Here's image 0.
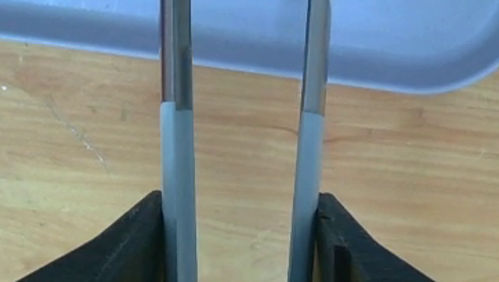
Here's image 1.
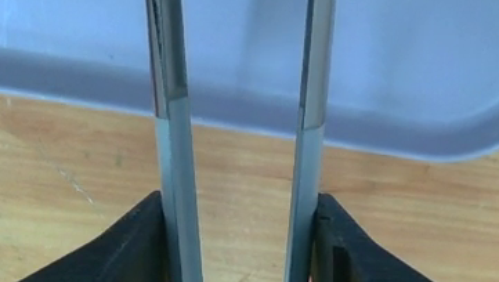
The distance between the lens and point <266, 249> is 25 cm.
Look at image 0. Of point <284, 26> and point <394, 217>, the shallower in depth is point <284, 26>.
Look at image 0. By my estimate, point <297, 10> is 20 cm from the camera.
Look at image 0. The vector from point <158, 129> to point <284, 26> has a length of 7 cm.
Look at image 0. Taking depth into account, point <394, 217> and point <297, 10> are 11 cm apart.
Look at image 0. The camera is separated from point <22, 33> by 20 cm.
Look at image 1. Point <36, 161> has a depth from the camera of 22 cm.
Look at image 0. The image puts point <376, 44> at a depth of 21 cm.
